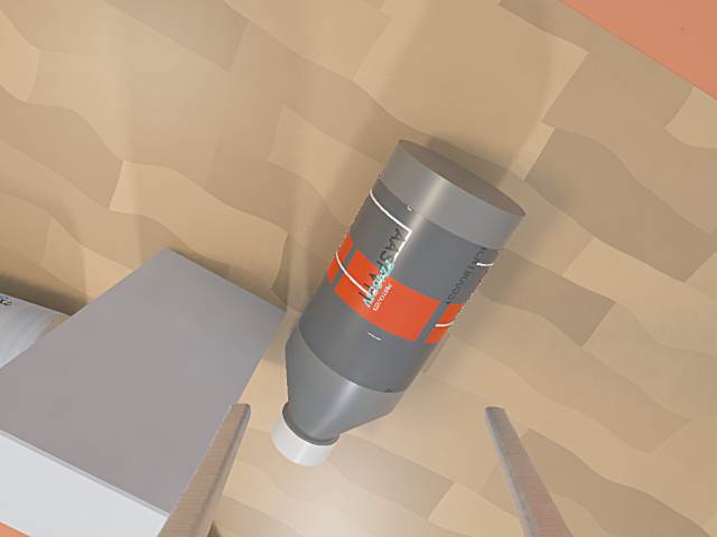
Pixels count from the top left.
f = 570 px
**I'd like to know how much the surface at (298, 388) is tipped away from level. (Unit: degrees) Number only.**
45

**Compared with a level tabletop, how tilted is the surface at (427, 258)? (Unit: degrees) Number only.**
1

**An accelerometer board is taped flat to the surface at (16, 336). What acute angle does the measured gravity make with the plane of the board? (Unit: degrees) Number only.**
32

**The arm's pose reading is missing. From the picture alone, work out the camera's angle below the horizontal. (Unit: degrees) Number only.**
69

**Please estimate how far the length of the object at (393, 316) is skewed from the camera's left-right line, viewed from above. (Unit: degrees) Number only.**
62

